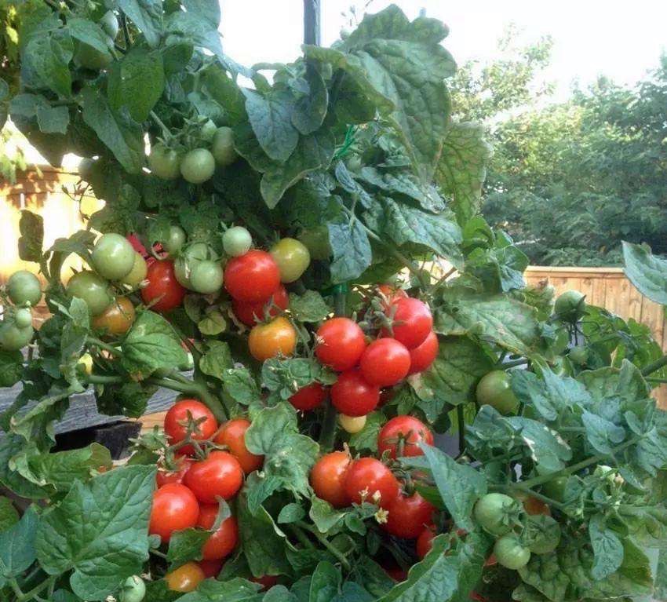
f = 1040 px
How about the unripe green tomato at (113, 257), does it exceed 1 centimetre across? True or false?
true
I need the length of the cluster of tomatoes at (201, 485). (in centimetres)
10.8 centimetres
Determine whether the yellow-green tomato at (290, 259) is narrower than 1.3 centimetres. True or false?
false
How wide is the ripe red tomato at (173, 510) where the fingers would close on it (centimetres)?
3.1 centimetres
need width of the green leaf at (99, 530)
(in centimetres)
7.5 centimetres
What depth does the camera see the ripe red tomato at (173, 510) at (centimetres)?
58.8 centimetres
